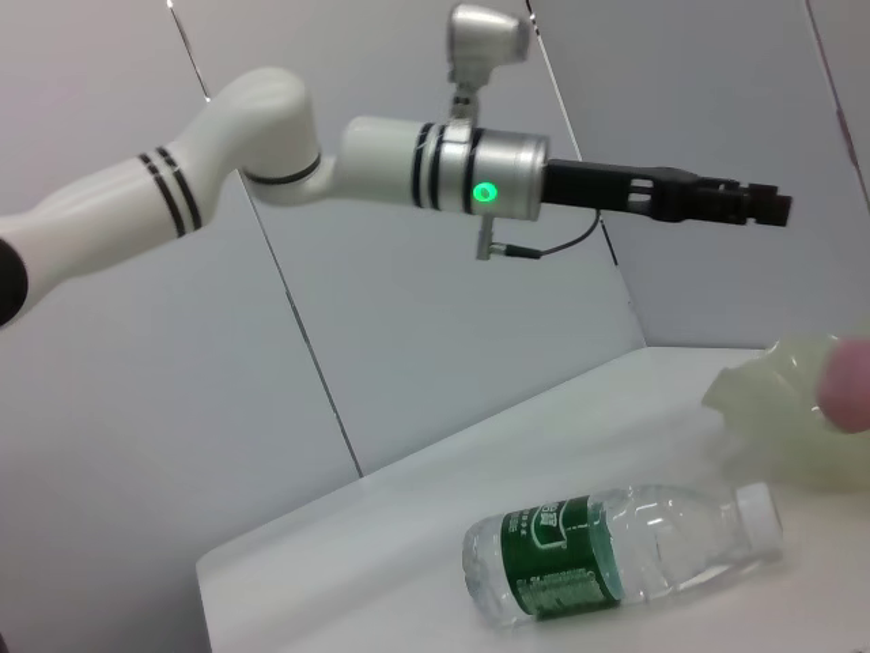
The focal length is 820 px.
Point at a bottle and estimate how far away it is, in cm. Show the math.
Pixel: (617, 555)
Edge pixels: (465, 575), (777, 518)
Apparent size = √((777 − 465)² + (575 − 518)²) = 317 px
True size ≈ 18.3 cm
Depth = focal length × true size ÷ apparent size = 820 × 18.3 ÷ 317 = 47.3 cm
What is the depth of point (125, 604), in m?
0.90
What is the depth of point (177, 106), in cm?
89.6
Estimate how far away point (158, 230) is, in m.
0.54
